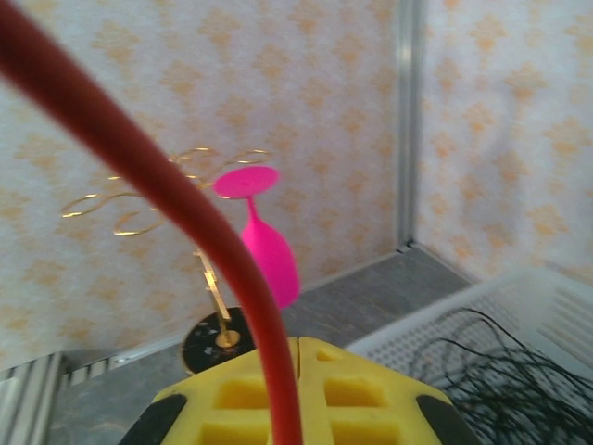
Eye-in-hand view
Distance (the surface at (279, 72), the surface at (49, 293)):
521 mm
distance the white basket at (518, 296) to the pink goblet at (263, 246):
375 mm
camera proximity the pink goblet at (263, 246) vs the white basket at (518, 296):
The pink goblet
